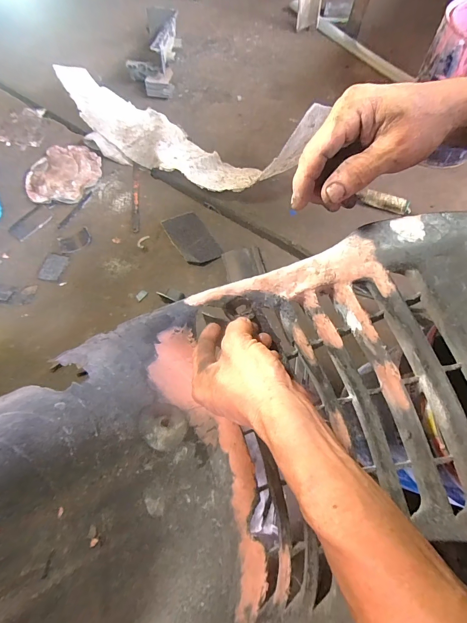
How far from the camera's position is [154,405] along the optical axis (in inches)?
15.29

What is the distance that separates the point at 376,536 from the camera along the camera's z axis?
0.549 feet

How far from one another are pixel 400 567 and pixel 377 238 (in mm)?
215

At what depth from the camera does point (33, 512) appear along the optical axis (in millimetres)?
403

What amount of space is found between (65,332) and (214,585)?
0.40 m

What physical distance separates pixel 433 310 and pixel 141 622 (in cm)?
43.5

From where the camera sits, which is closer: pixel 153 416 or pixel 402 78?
pixel 153 416

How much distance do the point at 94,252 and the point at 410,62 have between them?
1138 mm

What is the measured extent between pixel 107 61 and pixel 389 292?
0.95 m

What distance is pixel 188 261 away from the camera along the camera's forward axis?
0.55 metres

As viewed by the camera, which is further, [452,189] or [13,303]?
[452,189]

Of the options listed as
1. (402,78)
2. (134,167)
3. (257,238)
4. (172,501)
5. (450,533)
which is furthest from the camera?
(402,78)

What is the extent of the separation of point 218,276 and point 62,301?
0.27 meters

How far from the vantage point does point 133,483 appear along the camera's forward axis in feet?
1.31

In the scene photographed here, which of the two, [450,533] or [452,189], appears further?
[452,189]

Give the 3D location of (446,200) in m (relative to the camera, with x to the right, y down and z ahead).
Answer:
(0.402, -0.209, 0.594)

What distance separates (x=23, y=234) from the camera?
1.979 ft

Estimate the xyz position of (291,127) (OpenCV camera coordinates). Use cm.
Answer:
(12.9, -40.9, 70.3)

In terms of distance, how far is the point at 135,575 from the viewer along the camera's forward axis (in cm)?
37.0

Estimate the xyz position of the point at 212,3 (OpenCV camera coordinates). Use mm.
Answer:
(-60, -896, 919)

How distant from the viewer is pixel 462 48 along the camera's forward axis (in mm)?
473

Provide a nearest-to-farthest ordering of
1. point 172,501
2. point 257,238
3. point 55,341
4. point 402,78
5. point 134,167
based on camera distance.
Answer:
point 172,501 → point 55,341 → point 257,238 → point 134,167 → point 402,78

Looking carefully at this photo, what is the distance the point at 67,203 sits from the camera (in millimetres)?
617
